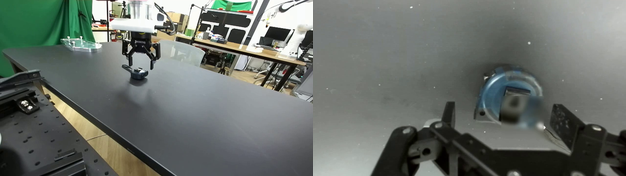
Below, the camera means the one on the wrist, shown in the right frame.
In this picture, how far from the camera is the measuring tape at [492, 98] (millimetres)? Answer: 173 millimetres.
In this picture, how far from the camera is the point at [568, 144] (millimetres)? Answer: 134 millimetres.
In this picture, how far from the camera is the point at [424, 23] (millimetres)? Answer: 179 millimetres.
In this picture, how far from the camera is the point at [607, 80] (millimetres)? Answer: 184 millimetres.
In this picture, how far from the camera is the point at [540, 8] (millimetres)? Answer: 165 millimetres.
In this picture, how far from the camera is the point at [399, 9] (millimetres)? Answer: 177 millimetres.
